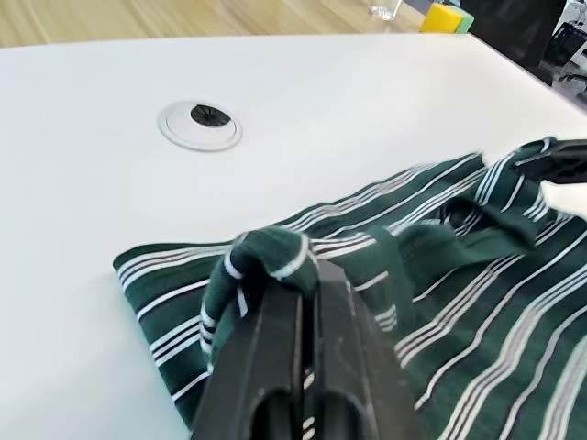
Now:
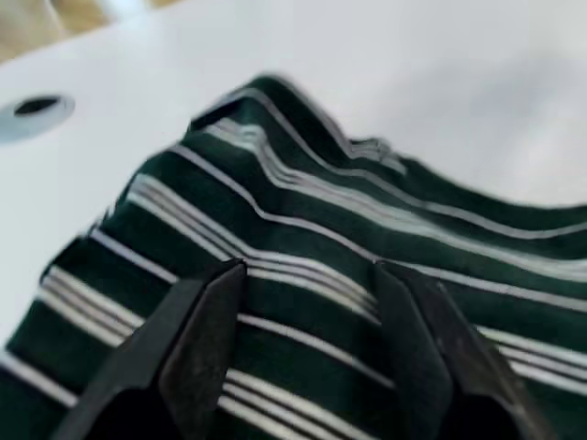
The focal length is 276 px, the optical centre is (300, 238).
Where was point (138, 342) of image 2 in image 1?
on the gripper
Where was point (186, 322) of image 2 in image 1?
on the gripper
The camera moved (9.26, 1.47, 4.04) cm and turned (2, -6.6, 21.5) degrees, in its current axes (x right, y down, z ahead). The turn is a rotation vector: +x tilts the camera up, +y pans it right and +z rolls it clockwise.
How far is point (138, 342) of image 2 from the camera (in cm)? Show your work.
Same point in image 1: it moves with the camera, so can't triangulate
Estimated depth ~ 5.8 cm
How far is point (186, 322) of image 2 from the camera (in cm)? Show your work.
Same point in image 1: it moves with the camera, so can't triangulate
Estimated depth ~ 6.2 cm
